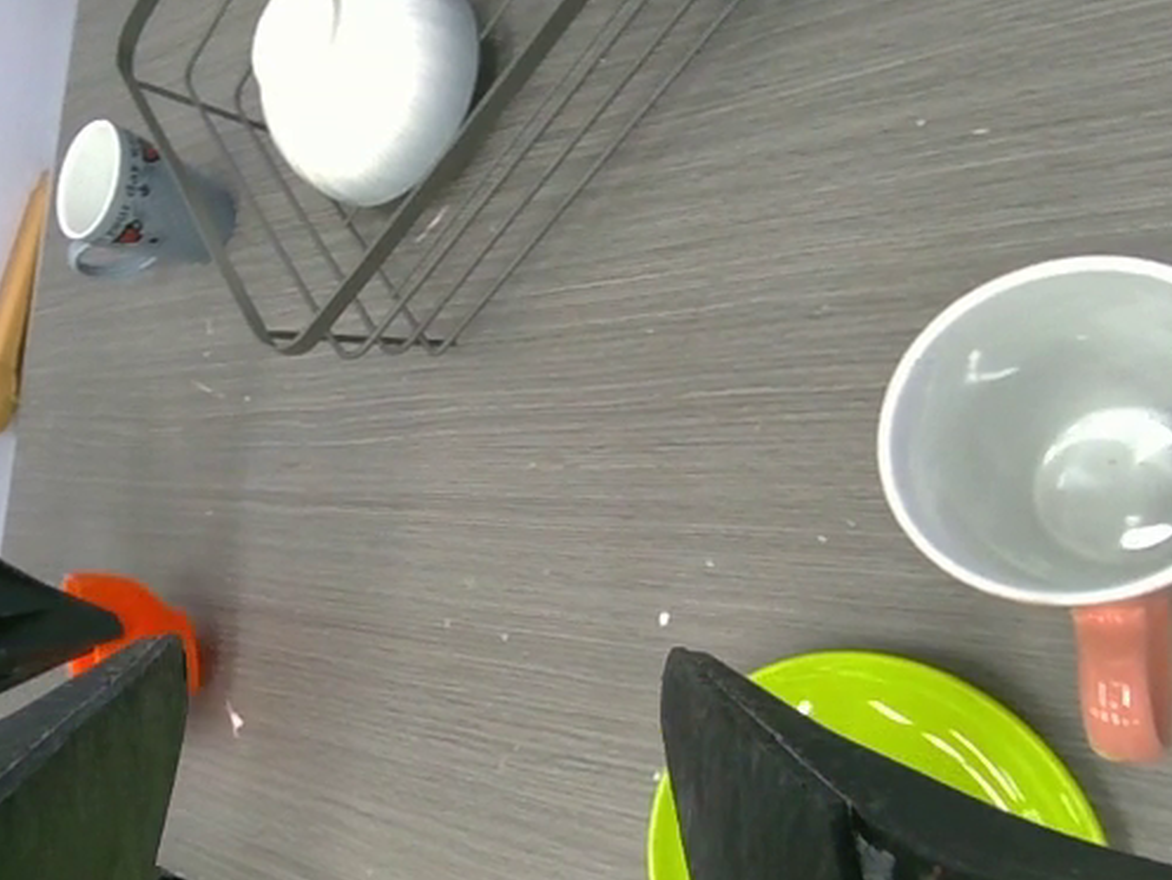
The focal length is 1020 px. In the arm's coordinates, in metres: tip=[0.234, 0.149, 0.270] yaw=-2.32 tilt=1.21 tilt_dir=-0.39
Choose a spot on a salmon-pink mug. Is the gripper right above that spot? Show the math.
Salmon-pink mug: pixel (1088, 404)
Spot straight below the gripper: (936, 709)
Offset right in the image ≈ 0.051 m
Offset up in the image ≈ 0.089 m
Image right, in the arm's axes = (cos(yaw), sin(yaw)) = (cos(-2.32), sin(-2.32)) = (-0.681, -0.732)
Image up, in the arm's axes = (-sin(yaw), cos(yaw)) = (0.732, -0.681)
Move = offset right * image right + offset up * image up = 0.051 * (-0.681, -0.732) + 0.089 * (0.732, -0.681) = (0.030, -0.098) m
New position = tip + move = (0.234, 0.149) + (0.030, -0.098) = (0.264, 0.051) m
Length of the move = sqrt(0.030^2 + (-0.098)^2) = 0.102 m
Lined up (within 0.02 m)? 0.102 >= 0.02, so no
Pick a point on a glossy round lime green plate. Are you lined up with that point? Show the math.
Glossy round lime green plate: pixel (892, 704)
Spot straight below the gripper: (936, 709)
Offset right in the image ≈ -0.014 m
Offset up in the image ≈ 0.002 m
Image right, in the arm's axes = (cos(yaw), sin(yaw)) = (cos(-2.32), sin(-2.32)) = (-0.681, -0.732)
Image up, in the arm's axes = (-sin(yaw), cos(yaw)) = (0.732, -0.681)
Move = offset right * image right + offset up * image up = -0.014 * (-0.681, -0.732) + 0.002 * (0.732, -0.681) = (0.011, 0.009) m
New position = tip + move = (0.234, 0.149) + (0.011, 0.009) = (0.245, 0.158) m
Length of the move = sqrt(0.011^2 + 0.009^2) = 0.014 m
Lined up (within 0.02 m)? 0.014 < 0.02, so yes
